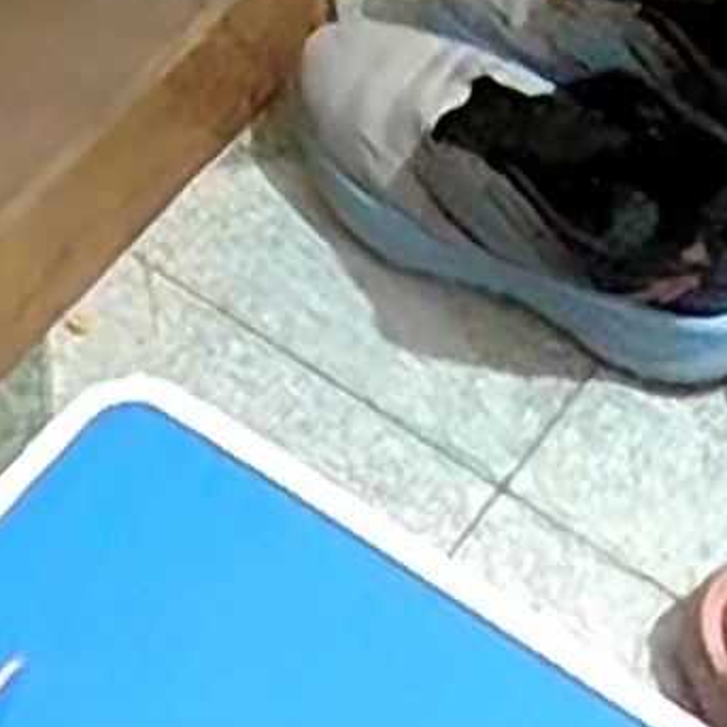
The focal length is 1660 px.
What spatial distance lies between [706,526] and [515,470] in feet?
0.323

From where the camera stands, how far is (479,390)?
2.788 feet

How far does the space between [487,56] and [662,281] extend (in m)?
0.164

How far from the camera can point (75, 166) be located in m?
0.849

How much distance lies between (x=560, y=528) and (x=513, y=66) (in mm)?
236

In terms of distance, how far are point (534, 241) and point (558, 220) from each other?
0.023 m

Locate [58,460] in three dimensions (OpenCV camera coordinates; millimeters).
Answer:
(-61, 20, 345)

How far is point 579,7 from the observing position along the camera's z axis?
0.853m

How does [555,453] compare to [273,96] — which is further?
[273,96]

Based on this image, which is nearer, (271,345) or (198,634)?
(198,634)

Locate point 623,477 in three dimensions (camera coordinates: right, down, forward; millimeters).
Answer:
(129, 56, 814)

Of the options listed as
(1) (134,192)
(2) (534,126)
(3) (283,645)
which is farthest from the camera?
(1) (134,192)

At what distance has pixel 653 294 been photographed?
0.781 m

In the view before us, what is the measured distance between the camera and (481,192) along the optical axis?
0.809m

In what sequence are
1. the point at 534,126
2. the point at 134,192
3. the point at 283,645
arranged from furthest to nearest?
the point at 134,192, the point at 534,126, the point at 283,645

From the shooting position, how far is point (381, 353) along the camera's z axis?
2.841 feet

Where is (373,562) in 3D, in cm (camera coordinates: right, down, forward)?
(0.2, 3.9, 33.1)

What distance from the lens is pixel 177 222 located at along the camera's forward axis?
91.1 cm

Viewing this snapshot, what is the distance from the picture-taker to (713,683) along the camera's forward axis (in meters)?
0.724

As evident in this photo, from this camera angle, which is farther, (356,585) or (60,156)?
(60,156)

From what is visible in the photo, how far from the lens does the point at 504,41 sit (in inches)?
35.00

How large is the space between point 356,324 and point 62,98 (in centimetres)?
18.3

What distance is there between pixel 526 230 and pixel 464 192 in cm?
4.3
